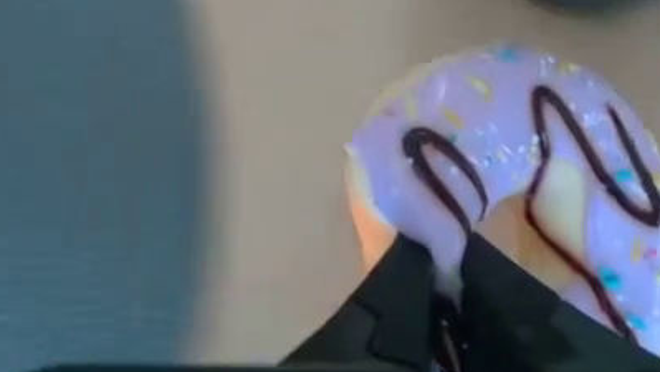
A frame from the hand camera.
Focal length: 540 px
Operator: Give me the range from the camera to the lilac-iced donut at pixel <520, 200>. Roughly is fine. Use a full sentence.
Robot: The distance between the camera and the lilac-iced donut at pixel <520, 200> comes out to 4 inches.
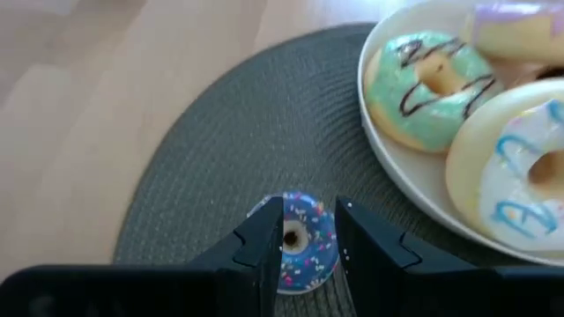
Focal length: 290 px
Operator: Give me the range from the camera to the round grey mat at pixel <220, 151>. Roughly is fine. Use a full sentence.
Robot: The distance between the camera and the round grey mat at pixel <220, 151> comes out to 7 inches.
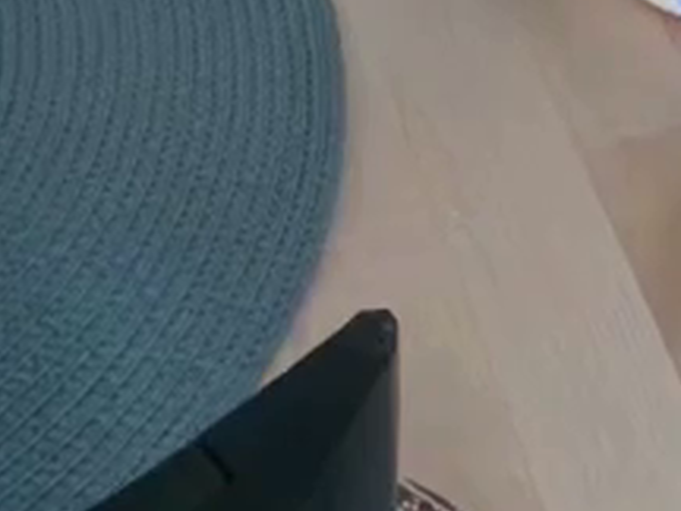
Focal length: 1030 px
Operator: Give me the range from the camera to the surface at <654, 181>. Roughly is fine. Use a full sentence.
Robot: The distance between the camera and the surface at <654, 181> comes out to 11 inches.
